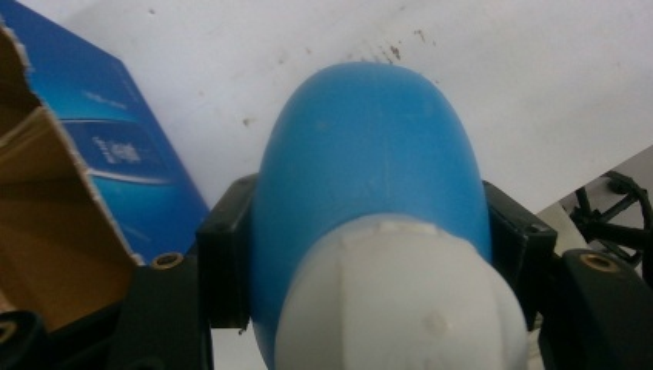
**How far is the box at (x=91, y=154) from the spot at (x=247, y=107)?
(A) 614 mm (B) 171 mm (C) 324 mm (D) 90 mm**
(B) 171 mm

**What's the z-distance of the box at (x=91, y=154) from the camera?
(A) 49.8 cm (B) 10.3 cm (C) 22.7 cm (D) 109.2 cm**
(C) 22.7 cm

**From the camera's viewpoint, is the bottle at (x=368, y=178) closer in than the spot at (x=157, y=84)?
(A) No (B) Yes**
(B) Yes

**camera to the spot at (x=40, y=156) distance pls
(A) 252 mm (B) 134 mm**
(A) 252 mm

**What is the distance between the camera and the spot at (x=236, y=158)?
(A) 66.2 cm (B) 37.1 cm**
(B) 37.1 cm

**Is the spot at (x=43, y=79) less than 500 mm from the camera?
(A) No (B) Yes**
(B) Yes

